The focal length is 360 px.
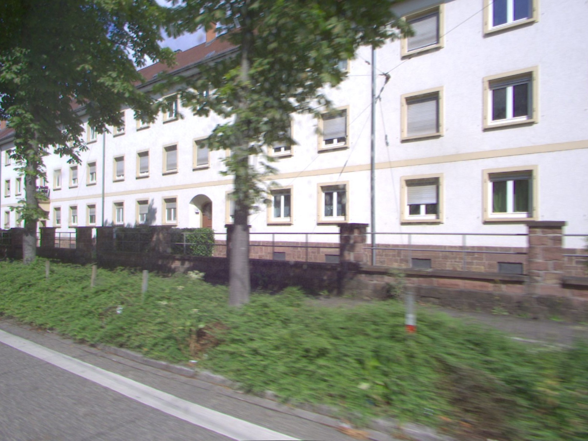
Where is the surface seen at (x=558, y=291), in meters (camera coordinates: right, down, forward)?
(4.43, 1.15, 6.21)

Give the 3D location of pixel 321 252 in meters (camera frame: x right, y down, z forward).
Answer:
(1.16, 1.31, 15.48)

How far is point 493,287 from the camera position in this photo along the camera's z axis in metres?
6.72

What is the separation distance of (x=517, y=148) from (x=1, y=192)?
4459cm

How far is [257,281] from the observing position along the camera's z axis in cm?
963

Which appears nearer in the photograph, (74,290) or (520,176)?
(74,290)

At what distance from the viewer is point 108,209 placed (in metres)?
24.9

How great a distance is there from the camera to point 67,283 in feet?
22.7

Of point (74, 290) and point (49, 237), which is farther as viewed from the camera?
point (49, 237)

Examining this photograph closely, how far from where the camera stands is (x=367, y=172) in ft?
47.7

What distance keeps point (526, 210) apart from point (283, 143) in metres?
10.3

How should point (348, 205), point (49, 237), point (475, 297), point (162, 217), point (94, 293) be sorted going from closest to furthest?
point (94, 293) < point (475, 297) < point (348, 205) < point (49, 237) < point (162, 217)

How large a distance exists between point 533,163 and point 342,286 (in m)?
7.78

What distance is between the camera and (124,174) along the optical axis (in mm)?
23765

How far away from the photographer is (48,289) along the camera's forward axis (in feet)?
22.3

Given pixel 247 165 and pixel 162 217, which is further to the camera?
pixel 162 217

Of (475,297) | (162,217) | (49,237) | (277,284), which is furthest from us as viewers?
(162,217)

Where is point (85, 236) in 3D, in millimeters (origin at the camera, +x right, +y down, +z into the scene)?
(-8943, 659, 15098)

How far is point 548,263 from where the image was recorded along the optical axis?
6.29m

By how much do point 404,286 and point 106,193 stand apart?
23.8m

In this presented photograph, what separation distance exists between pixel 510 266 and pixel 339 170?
694 cm

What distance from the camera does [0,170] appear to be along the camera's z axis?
119ft

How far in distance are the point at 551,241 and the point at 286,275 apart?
5.48 metres
